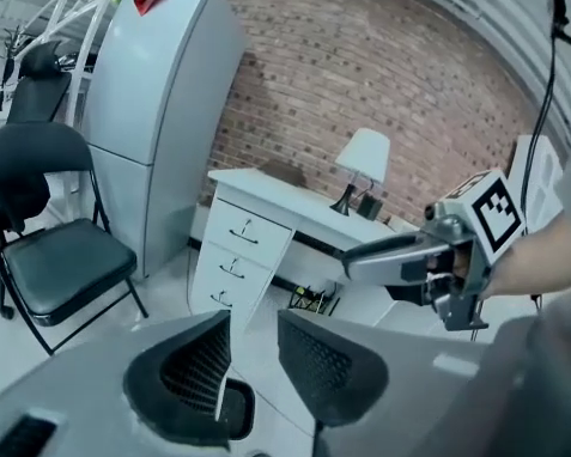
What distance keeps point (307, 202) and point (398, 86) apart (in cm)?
98.0

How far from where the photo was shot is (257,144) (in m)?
1.050

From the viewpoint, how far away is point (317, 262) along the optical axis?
113.4 cm

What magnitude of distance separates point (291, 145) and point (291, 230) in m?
0.655

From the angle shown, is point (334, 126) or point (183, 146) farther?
point (334, 126)

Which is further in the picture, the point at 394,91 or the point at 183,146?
the point at 394,91

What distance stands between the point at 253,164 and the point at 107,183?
821mm

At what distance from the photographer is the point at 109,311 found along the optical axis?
22.41 inches

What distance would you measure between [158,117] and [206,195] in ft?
2.392

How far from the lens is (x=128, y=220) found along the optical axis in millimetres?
629

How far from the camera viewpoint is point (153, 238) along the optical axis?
30.85 inches

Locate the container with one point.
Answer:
(235, 409)

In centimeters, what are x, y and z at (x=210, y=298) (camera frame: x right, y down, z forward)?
(-35.7, 34.5, 79.4)

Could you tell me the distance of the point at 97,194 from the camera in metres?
0.477

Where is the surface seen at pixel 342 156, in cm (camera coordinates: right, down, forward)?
(24.0, -29.3, 70.8)

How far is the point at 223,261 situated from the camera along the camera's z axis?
0.711 metres

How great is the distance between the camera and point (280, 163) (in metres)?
0.978

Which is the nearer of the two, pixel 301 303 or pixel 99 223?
pixel 99 223
